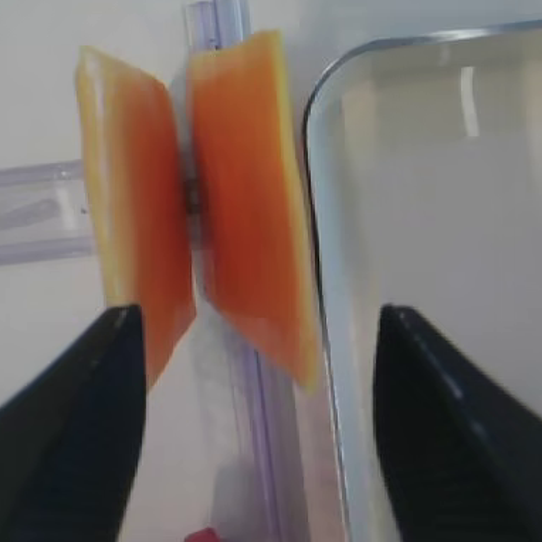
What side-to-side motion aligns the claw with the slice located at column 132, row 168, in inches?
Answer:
1.2 to the left
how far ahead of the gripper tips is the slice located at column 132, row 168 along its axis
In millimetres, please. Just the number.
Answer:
63
